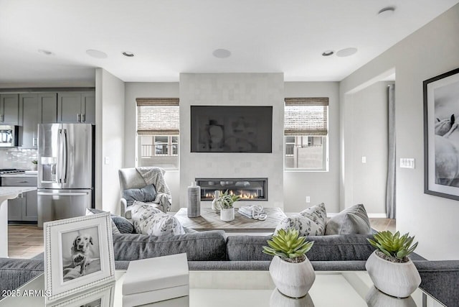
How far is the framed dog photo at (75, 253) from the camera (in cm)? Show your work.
Edge pixels: (56, 220), (56, 304)
Physical size ≈ 27.3 cm
Size in the image = 304 - 220 = 84 px
Focal length ≈ 230 px
Depth = focal length · physical size / size in the image = 230 · 27.3 / 84 = 74.8 cm
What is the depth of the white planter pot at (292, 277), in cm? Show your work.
Edge pixels: (269, 274), (315, 274)
Physical size ≈ 15.0 cm
Size in the image = 315 - 269 = 46 px
Depth = focal length · physical size / size in the image = 230 · 15.0 / 46 = 75.0 cm
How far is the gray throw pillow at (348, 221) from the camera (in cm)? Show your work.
Edge pixels: (325, 230), (371, 229)
Physical size ≈ 28.4 cm
Size in the image = √((371 - 325)² + (230 - 229)²) = 46 px
Depth = focal length · physical size / size in the image = 230 · 28.4 / 46 = 142.0 cm
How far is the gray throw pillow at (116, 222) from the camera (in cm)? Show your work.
Edge pixels: (85, 214), (134, 229)
Physical size ≈ 32.9 cm
Size in the image = √((134 - 85)² + (229 - 214)²) = 51 px
Depth = focal length · physical size / size in the image = 230 · 32.9 / 51 = 148.4 cm
